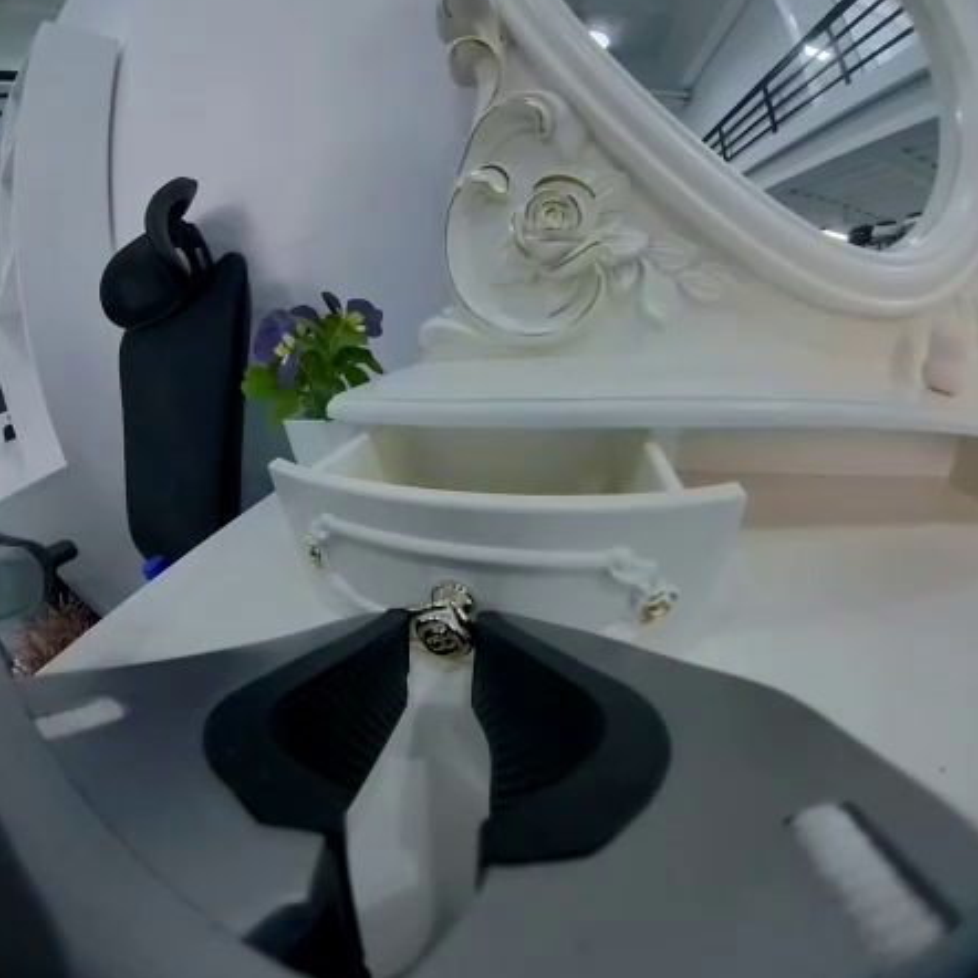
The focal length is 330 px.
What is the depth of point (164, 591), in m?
0.167
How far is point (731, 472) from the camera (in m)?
0.213
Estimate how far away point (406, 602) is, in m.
0.109
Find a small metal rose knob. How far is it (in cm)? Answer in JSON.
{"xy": [441, 627], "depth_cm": 8.5}
